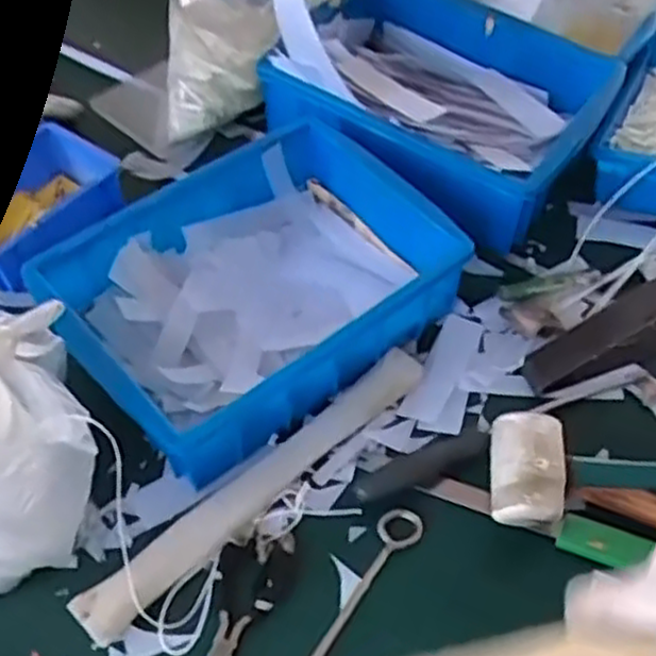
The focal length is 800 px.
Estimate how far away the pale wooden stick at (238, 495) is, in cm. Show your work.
Endpoints: (83, 629), (420, 365)
Physical span ≈ 30.2 cm
Apparent span = √((420 - 83)² + (629 - 365)²) = 428 px
Depth = focal length · physical span / apparent span = 800 · 30.2 / 428 = 56.4 cm
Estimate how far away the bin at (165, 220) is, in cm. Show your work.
Endpoints: (98, 385), (405, 182)
Physical span ≈ 28.2 cm
Apparent span = √((405 - 98)² + (385 - 182)²) = 368 px
Depth = focal length · physical span / apparent span = 800 · 28.2 / 368 = 61.3 cm
